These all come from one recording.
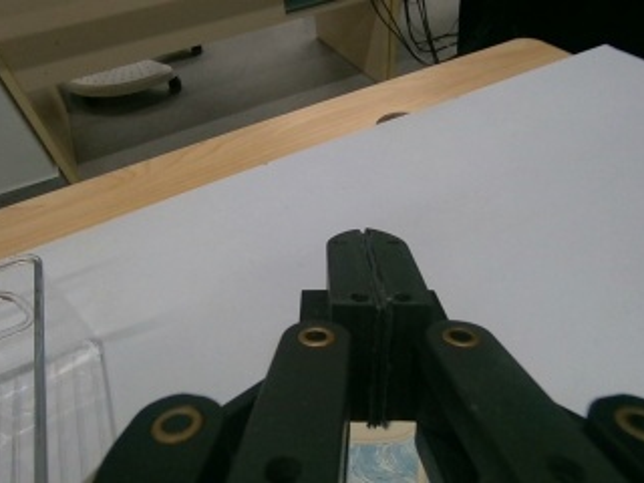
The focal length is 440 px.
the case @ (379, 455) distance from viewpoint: 8.0 in
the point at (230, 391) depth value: 9.3 in
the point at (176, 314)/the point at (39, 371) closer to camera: The point at (39, 371)
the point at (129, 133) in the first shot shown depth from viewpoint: 63.0 in
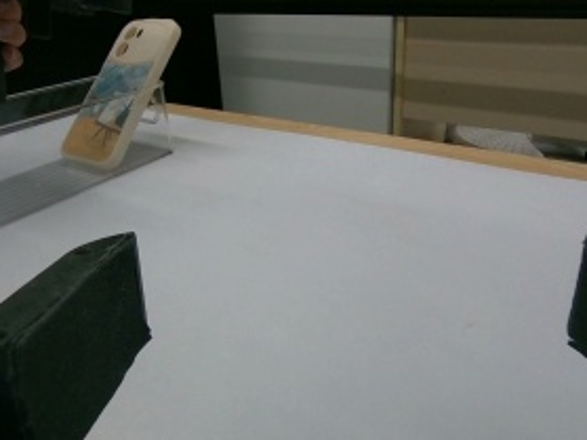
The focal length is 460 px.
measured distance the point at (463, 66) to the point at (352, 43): 14.6 in
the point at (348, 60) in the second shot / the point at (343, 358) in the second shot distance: 57.6 in
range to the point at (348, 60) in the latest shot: 60.6 in
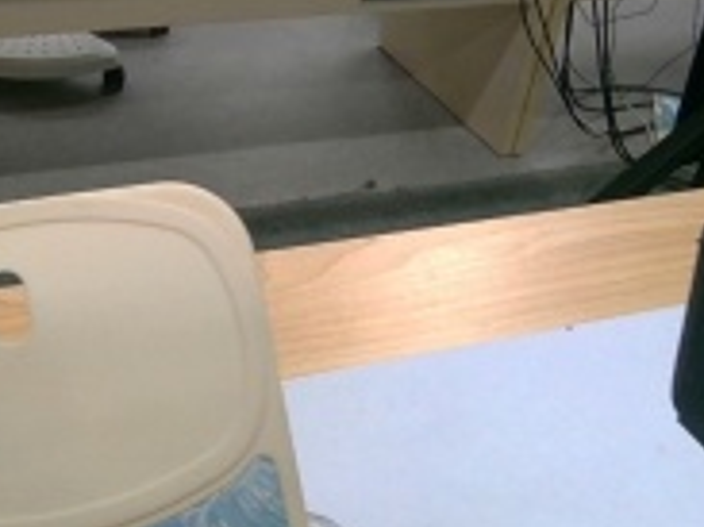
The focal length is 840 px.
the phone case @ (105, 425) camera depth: 5.6 in
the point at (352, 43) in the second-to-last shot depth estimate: 59.4 in
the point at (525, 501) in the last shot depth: 10.7 in
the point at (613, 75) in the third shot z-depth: 72.3 in
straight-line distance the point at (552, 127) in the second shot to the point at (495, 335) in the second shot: 51.9 in
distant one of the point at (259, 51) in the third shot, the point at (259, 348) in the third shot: The point at (259, 51) in the third shot
